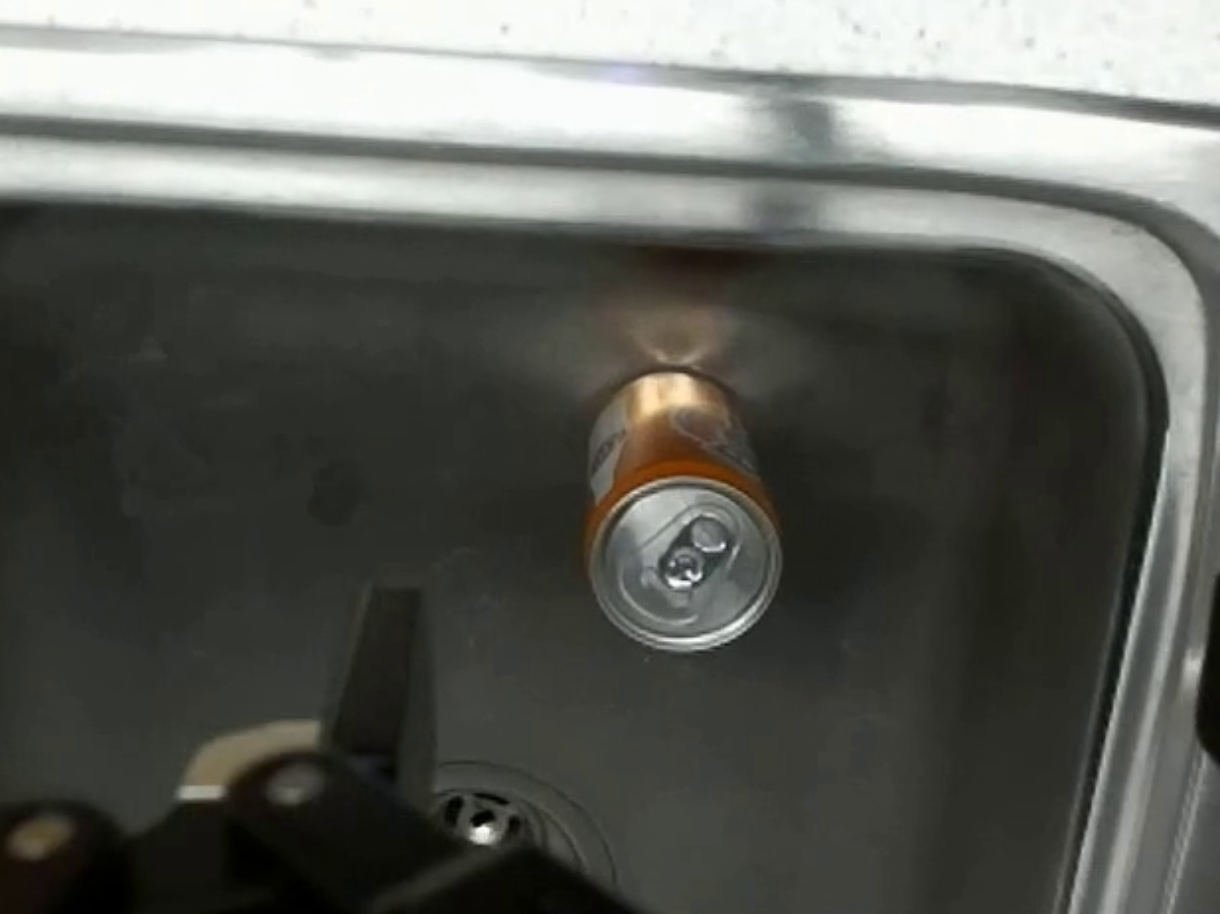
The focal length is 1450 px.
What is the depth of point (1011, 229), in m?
0.360
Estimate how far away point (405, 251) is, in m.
0.477
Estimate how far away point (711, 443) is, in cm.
44.4
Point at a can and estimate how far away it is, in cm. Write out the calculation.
Position in the image: (678, 520)
Edges: (585, 530), (767, 493)
Apparent size = √((767 − 585)² + (530 − 493)²) = 186 px
Real size ≈ 5.3 cm
Depth = focal length × real size ÷ apparent size = 1450 × 5.3 ÷ 186 = 41.3 cm
